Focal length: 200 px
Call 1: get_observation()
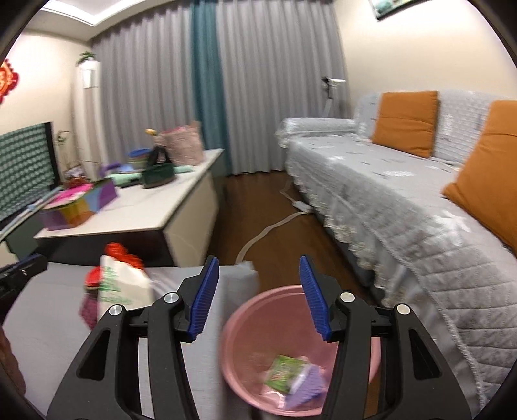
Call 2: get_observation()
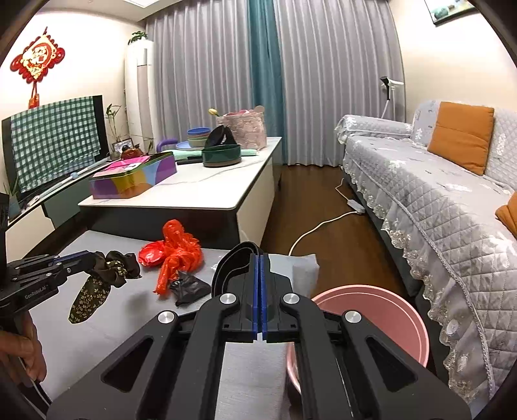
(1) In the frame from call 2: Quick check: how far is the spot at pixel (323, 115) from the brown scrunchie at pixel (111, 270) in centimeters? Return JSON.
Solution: {"result_cm": 220.4}
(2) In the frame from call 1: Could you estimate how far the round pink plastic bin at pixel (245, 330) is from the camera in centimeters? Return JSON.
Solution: {"result_cm": 32.8}
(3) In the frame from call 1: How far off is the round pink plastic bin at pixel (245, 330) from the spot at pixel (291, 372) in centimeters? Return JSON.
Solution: {"result_cm": 19.0}
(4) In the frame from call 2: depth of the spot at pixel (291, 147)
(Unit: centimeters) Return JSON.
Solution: {"result_cm": 212.7}
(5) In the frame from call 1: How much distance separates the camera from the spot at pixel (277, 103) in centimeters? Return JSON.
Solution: {"result_cm": 194.1}
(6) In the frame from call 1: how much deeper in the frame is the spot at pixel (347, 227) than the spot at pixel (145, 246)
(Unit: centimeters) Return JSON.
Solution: {"result_cm": 29.9}
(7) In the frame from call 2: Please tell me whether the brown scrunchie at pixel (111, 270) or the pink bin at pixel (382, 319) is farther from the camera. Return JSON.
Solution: {"result": "pink bin"}
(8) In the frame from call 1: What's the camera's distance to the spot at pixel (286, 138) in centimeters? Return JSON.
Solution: {"result_cm": 158.1}
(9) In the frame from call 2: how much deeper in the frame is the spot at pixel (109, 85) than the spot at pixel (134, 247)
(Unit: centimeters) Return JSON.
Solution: {"result_cm": 91.4}
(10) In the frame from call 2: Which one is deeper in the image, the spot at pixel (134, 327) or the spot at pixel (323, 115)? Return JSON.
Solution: {"result": "spot at pixel (323, 115)"}
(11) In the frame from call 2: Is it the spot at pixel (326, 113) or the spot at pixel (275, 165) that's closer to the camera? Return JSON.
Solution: {"result": "spot at pixel (275, 165)"}
